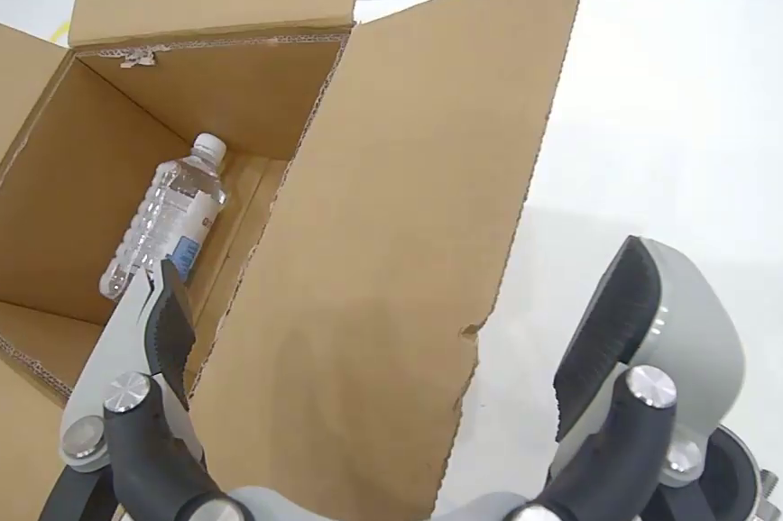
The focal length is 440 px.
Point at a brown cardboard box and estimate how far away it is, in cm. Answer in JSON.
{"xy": [346, 278], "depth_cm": 16.5}
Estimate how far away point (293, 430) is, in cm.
15.5
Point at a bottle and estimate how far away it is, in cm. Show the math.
Pixel: (182, 202)
Endpoints: (138, 205), (204, 238)
Span in pixels = √((204 − 138)² + (238 − 205)²) = 74 px
True span ≈ 7.1 cm
Depth = focal length × true span / span in pixels = 440 × 7.1 / 74 = 42.2 cm
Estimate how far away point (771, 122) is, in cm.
28.2
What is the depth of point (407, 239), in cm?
15.6
